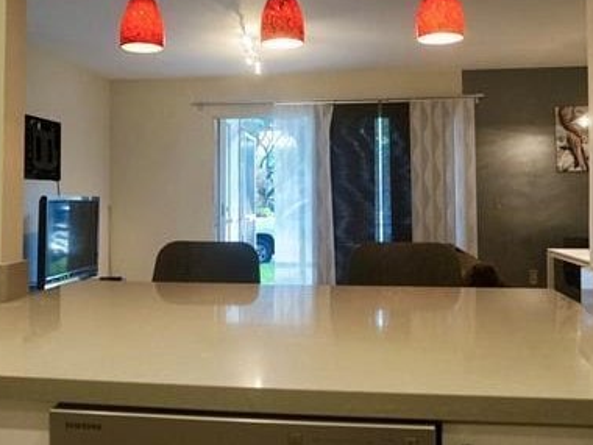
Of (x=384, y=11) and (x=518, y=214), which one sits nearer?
(x=384, y=11)

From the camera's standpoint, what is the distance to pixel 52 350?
971 millimetres

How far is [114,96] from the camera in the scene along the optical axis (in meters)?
5.52

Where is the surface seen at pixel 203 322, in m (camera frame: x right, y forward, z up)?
(-0.19, 1.20, -0.20)

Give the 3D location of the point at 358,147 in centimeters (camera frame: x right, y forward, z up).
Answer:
(56, 528, 69)

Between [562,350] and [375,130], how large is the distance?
4402 mm

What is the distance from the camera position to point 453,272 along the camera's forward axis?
192cm

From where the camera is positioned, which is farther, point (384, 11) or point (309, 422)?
point (384, 11)

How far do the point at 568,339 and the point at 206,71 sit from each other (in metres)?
4.50

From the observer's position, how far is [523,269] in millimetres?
5171

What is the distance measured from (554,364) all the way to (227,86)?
484 cm

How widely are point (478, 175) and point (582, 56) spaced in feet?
4.12

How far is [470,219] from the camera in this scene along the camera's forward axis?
202 inches

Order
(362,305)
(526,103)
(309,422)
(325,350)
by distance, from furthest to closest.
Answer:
(526,103) > (362,305) > (325,350) > (309,422)

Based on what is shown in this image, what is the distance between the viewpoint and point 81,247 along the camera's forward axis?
13.8ft

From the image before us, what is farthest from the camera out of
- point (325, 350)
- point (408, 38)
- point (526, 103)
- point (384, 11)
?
point (526, 103)

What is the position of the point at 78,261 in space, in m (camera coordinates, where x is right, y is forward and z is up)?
(-1.56, 4.14, -0.28)

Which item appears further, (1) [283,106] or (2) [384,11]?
(1) [283,106]

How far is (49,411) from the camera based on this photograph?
85 centimetres

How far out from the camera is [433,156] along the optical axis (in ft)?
16.9

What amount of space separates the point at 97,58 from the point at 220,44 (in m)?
1.13

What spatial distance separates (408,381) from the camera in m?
0.82

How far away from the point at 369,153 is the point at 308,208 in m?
0.74
